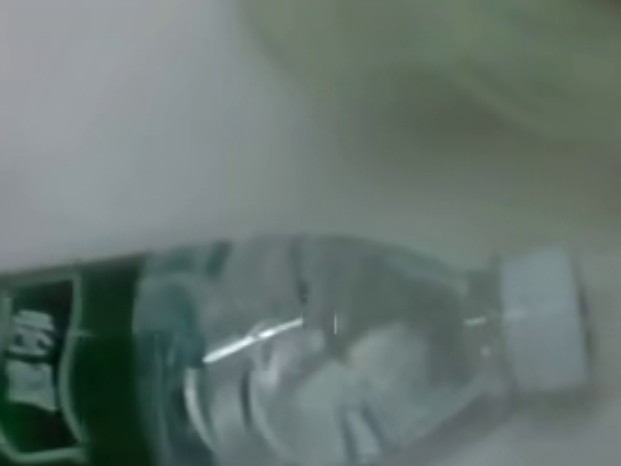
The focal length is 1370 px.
1. How far into the scene is the point at (399,462), counting from the camera?
The camera sees the point at (399,462) at a depth of 33.7 centimetres.
2. At what distance from the camera does the point at (558,14) appear?
The photo places the point at (558,14) at a depth of 38.1 centimetres.
3. The point at (374,339) to the point at (558,14), how far?
Taking depth into account, the point at (374,339) and the point at (558,14) are 12.8 centimetres apart.
4. Is the point at (303,310) at less than 40 centimetres from the camera?
Yes
